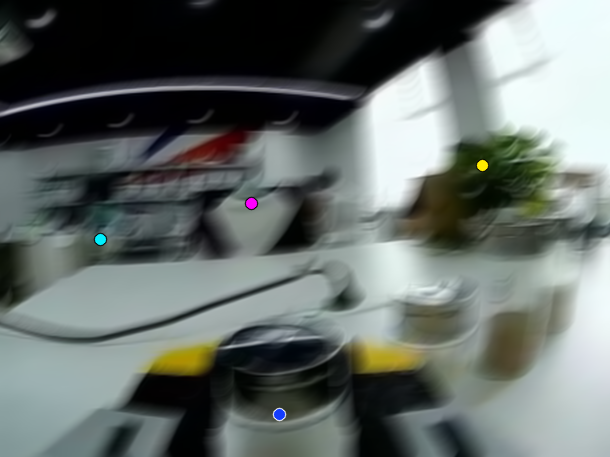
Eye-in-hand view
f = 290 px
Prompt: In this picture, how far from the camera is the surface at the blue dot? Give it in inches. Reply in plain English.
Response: Maybe 3.2 in.

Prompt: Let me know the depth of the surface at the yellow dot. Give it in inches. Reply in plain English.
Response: Maybe 28.8 in.

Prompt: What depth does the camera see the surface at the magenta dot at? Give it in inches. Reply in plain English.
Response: 43.0 in, roughly.

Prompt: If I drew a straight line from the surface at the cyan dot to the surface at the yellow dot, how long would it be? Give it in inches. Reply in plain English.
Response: Roughly 150.0 in in a straight line.

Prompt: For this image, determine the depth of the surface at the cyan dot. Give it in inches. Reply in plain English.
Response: 115.5 in.

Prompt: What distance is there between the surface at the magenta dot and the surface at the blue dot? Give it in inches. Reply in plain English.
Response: Straight line: 41.0 in.

